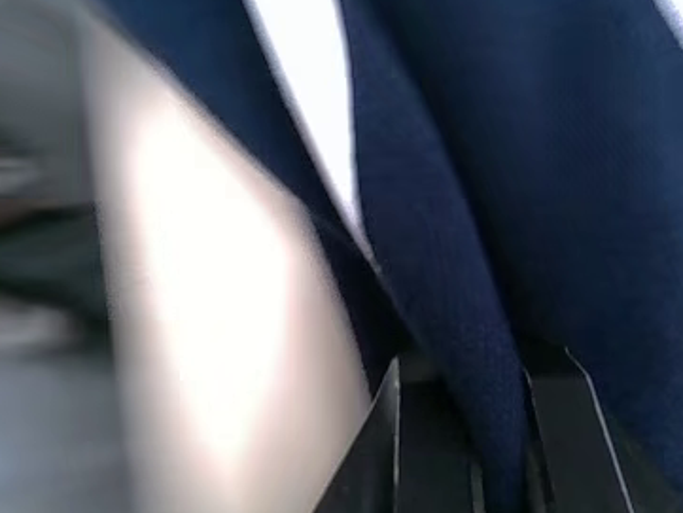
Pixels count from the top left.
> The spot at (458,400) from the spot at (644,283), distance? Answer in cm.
Estimated: 2.9cm.
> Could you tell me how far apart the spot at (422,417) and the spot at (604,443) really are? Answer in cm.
About 1.7cm, straight-line.
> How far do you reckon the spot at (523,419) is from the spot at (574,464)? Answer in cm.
0.7cm or so.
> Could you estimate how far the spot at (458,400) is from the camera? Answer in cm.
Its depth is about 7.1cm.
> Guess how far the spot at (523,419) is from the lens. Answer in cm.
It's roughly 6.9cm from the lens.
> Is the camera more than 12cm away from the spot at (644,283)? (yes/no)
No
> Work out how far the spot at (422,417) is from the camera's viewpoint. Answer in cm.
7.0cm, roughly.
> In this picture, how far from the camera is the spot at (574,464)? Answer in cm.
About 6.4cm.
